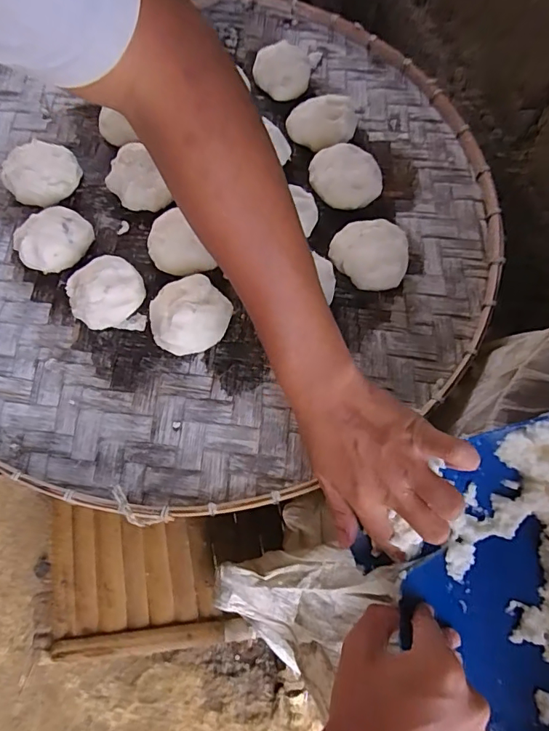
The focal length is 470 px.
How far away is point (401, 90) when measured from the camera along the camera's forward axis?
25.40 inches

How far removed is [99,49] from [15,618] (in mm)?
1105

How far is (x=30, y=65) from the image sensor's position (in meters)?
0.222

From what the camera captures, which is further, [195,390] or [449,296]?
[449,296]

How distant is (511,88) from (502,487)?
0.490 meters

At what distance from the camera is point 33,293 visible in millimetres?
491

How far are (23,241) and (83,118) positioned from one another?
22.1 centimetres

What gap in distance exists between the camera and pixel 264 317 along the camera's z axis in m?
0.331

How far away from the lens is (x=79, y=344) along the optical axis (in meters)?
0.476

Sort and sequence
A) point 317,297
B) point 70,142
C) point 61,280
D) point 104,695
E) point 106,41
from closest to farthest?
1. point 106,41
2. point 317,297
3. point 61,280
4. point 70,142
5. point 104,695

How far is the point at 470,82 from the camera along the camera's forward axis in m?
0.667

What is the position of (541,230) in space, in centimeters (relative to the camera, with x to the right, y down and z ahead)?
(33.1, -17.0, 61.5)

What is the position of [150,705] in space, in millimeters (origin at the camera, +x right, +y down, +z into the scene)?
(-244, 663, 908)

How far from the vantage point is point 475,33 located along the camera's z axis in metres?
0.647

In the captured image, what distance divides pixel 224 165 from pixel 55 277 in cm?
31.0

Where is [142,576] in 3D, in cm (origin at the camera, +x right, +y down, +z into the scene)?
(-18.1, 28.7, 63.0)

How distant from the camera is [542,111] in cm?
56.6

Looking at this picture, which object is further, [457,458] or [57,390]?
[57,390]

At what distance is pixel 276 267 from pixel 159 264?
9.00 inches

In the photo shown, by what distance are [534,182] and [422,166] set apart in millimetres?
131

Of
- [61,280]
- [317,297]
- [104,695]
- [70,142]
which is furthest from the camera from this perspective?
[104,695]

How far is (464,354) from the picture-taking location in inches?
19.94

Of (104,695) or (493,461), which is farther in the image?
(104,695)
